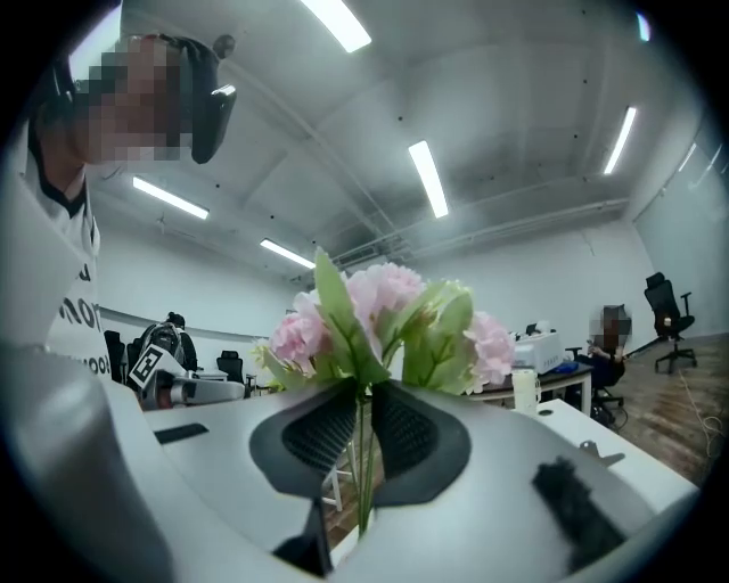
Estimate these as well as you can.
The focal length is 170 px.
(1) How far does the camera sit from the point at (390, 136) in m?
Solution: 1.88 m
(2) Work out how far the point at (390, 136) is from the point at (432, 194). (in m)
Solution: 1.05 m
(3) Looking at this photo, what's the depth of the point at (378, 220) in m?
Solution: 3.26 m
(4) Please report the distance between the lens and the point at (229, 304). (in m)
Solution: 3.16 m
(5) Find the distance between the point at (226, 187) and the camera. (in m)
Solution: 2.08 m
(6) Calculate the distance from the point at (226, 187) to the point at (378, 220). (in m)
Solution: 2.79 m
